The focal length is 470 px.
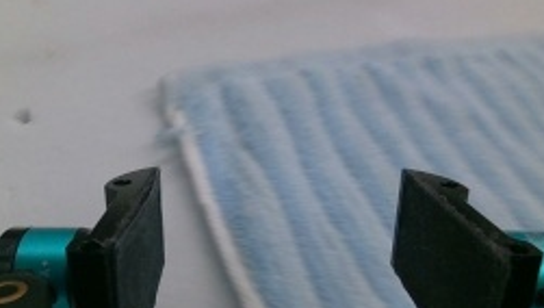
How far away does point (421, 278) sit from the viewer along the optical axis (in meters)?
0.093

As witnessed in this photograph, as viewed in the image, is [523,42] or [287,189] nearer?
[287,189]

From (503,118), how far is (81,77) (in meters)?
0.192

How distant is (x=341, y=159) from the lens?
0.607ft

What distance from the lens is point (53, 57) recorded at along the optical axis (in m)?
0.176

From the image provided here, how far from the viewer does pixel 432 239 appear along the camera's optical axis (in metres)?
0.090

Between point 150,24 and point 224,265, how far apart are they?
116mm

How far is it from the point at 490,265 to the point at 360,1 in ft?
0.720

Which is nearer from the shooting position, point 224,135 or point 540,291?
point 540,291

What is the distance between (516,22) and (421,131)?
144 millimetres

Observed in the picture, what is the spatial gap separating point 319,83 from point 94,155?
0.339 ft

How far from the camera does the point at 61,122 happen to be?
15.8cm

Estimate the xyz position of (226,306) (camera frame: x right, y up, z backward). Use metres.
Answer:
(-0.013, -0.044, -0.134)

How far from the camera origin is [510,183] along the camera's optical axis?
0.205 metres

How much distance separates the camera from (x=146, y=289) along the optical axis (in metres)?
0.082

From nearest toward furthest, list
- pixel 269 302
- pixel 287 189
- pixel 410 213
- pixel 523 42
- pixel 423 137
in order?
pixel 410 213
pixel 269 302
pixel 287 189
pixel 423 137
pixel 523 42

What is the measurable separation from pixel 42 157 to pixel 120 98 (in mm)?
38

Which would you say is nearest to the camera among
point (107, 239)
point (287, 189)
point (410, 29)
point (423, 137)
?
point (107, 239)

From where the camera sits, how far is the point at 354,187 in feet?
0.583

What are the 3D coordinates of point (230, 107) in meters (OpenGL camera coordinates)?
(-0.017, 0.018, -0.186)

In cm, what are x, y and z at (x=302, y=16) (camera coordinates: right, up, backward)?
(1.5, 6.8, -24.1)

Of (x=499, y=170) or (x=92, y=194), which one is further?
(x=499, y=170)

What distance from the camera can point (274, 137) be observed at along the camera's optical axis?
183 millimetres
